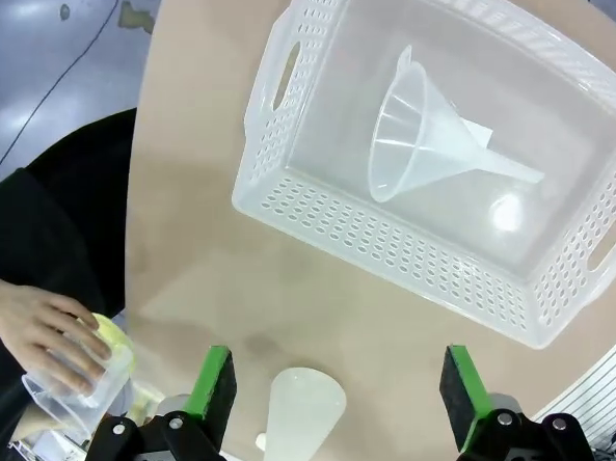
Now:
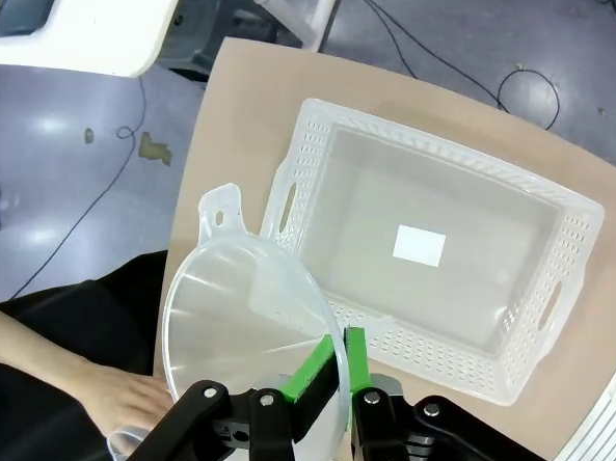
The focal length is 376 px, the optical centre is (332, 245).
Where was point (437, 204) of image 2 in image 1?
[485, 88]
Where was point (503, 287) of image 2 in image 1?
[548, 203]
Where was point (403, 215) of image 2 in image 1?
[438, 94]
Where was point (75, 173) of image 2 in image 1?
[49, 51]
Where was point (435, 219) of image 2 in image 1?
[480, 107]
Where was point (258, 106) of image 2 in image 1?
out of view
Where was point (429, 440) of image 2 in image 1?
on the gripper
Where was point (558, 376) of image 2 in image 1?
[585, 313]
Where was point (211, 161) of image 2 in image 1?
[186, 16]
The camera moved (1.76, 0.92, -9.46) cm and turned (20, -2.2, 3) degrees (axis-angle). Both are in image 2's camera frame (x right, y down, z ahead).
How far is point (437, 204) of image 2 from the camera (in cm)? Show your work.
In image 1: (485, 88)
Lens distortion: too large to triangulate
Depth: about 38.0 cm
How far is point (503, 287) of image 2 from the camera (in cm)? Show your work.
In image 1: (548, 203)
Lens distortion: too large to triangulate
Depth: about 37.7 cm
